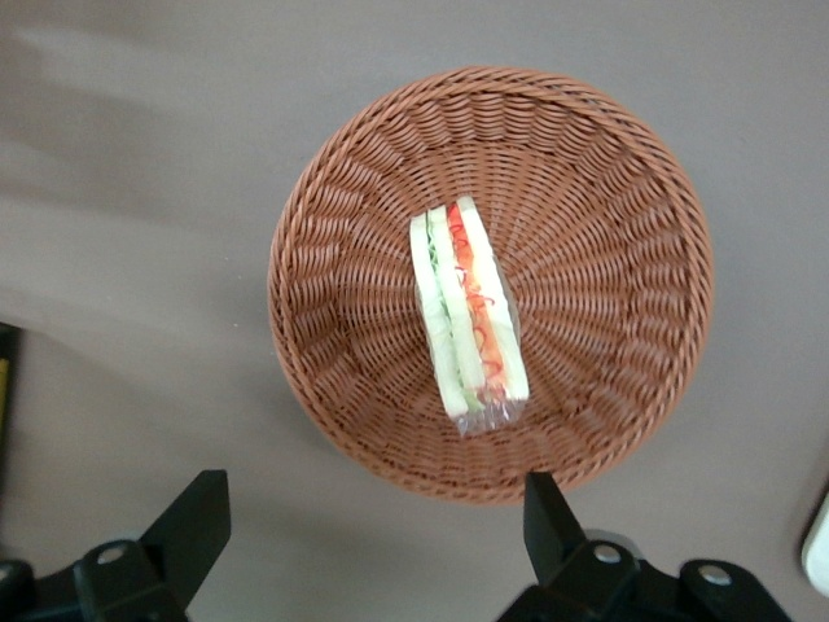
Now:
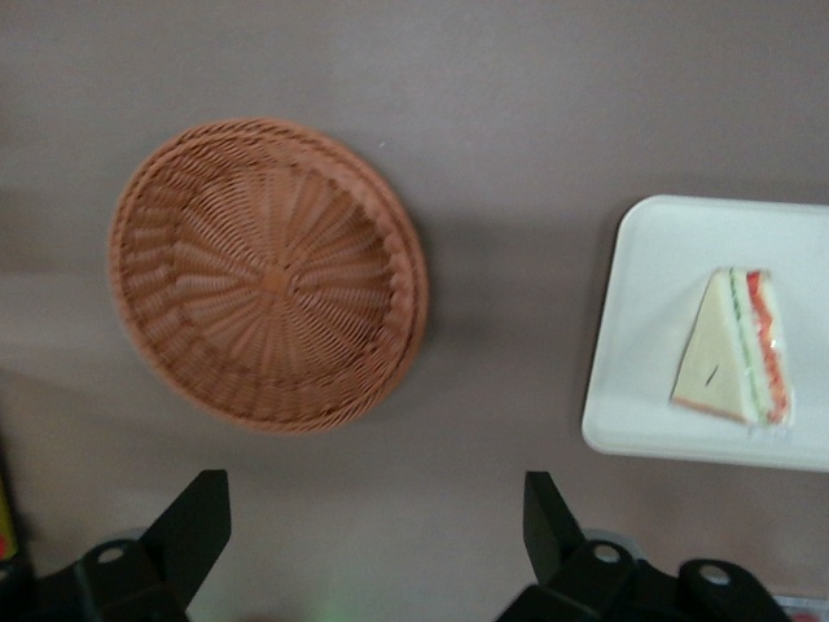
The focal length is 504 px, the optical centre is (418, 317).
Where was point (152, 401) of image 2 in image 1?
[250, 415]
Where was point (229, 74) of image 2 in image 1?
[496, 24]
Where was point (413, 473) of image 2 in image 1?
hidden
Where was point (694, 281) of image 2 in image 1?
out of view
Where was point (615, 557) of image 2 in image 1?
on the gripper
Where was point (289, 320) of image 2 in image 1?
hidden
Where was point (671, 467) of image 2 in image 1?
out of view
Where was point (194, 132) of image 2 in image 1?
[472, 70]
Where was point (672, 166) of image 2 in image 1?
out of view
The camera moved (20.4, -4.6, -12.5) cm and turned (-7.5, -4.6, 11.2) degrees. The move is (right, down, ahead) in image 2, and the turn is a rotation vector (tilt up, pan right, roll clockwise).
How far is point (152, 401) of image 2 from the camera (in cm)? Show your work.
Same point in image 1: (250, 415)
Lens distortion: small
Without the rotation = (250, 415) rotated by (7.5, 4.6, -11.2) degrees = (311, 372)
Disparity in x = 311 − 152 = 159 px
Pixels from centre = 311 − 418 = -107 px
Depth = (focal length × move right − pixels from centre × move ahead) / disparity = (504 × 20.4 − (-107) × (-12.5)) / 159 = (10281.6 − 1337.5) / 159 = 8944.1 / 159 = 56.3 cm
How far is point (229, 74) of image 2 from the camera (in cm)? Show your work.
Same point in image 1: (496, 24)
Lens distortion: small
Without the rotation = (496, 24) rotated by (7.5, 4.6, -11.2) degrees = (475, -91)
Disparity in x = 475 − 229 = 246 px
Pixels from centre = 475 − 418 = 57 px
Depth = (focal length × move right − pixels from centre × move ahead) / disparity = (504 × 20.4 − 57 × (-12.5)) / 246 = (10281.6 − (-712.5)) / 246 = 10994.1 / 246 = 44.7 cm
